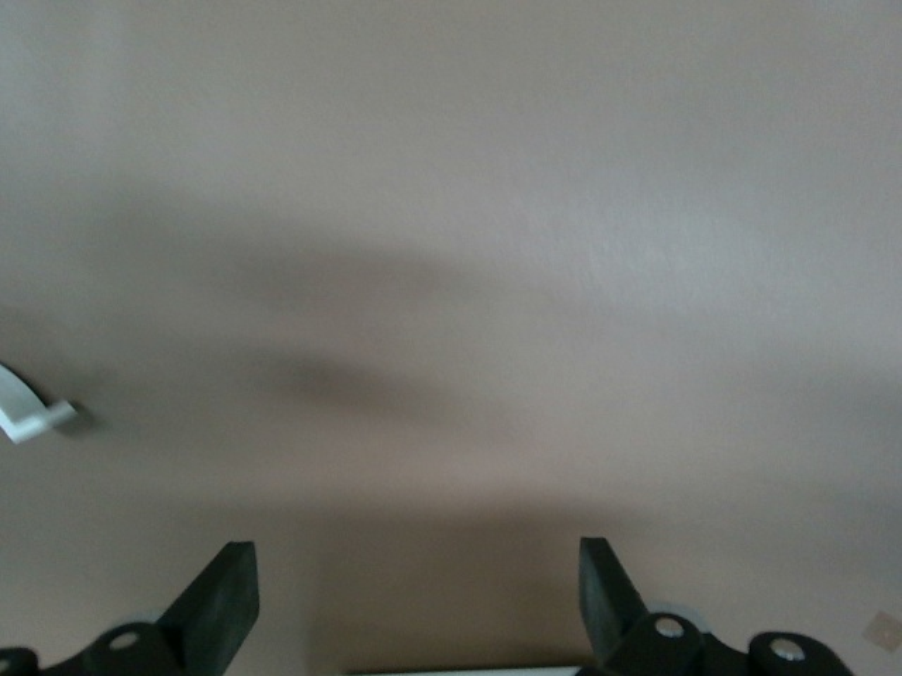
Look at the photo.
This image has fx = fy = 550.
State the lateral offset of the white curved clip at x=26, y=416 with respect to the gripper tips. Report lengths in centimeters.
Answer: For the white curved clip at x=26, y=416: 24.6 cm left.
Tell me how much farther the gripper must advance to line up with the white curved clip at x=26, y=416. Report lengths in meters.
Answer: Around 0.160 m forward.
